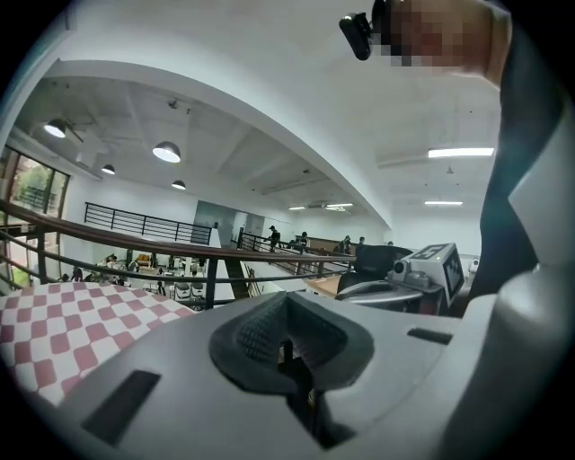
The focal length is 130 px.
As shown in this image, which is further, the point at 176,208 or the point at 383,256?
the point at 176,208

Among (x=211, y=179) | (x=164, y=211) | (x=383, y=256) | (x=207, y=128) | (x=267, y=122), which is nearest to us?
(x=383, y=256)

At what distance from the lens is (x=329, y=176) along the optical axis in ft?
6.113

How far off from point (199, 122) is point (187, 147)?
146.5 cm

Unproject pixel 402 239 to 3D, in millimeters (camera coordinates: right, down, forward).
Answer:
(4312, 477, 4017)

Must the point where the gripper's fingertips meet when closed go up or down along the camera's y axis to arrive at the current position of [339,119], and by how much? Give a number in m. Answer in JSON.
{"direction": "up", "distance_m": 1.787}

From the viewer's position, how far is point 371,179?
8.898 feet

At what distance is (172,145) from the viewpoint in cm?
159.0

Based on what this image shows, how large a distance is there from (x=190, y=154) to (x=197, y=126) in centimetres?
164.4

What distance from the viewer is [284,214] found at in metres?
7.394

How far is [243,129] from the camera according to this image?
2864 mm

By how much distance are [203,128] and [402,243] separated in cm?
724.0

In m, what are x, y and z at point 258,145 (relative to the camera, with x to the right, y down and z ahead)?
(-0.760, -2.286, 3.465)

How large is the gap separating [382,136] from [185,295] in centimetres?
800.8

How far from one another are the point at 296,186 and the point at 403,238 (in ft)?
15.271

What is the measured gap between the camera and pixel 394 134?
202.7 cm

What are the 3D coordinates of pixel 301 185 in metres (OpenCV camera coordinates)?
(0.656, -1.655, 5.292)

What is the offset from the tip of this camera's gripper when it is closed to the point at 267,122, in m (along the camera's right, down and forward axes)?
(-0.168, -0.987, 0.923)

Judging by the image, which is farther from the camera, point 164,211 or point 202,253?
point 164,211

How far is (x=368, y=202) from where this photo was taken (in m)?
2.525

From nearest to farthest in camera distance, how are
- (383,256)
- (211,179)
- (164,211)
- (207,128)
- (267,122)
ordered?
(383,256)
(267,122)
(207,128)
(164,211)
(211,179)

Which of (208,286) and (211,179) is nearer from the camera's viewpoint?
(208,286)

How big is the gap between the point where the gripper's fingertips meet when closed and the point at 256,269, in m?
5.068

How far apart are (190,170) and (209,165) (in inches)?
33.02

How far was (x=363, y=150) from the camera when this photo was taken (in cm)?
238.7

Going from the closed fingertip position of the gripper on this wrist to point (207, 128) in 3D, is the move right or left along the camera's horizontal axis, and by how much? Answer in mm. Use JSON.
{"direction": "left", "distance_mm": 2022}

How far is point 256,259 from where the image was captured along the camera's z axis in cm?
104.9
